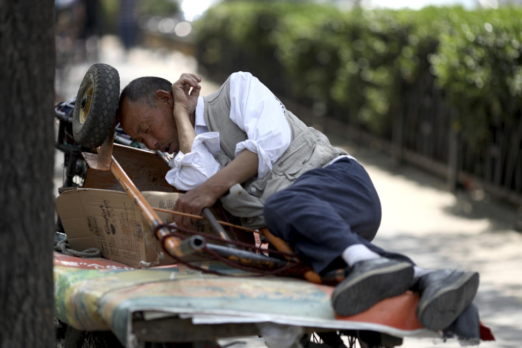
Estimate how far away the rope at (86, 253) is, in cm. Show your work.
Edges: (55, 243), (101, 257)
Real size ~ 21.2 cm
Size in the image = sqrt((101 - 55)**2 + (257 - 243)**2) = 48 px
Focal length ~ 1420 px
Distance from the camera = focal length * real size / size in the image = 1420 * 21.2 / 48 = 627.2 cm
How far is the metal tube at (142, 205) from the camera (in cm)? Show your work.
Edges: (110, 164), (183, 256)
Real size ~ 45.2 cm
Size in the image = sqrt((183 - 110)**2 + (256 - 164)**2) = 117 px
Distance from the camera = focal length * real size / size in the image = 1420 * 45.2 / 117 = 548.6 cm
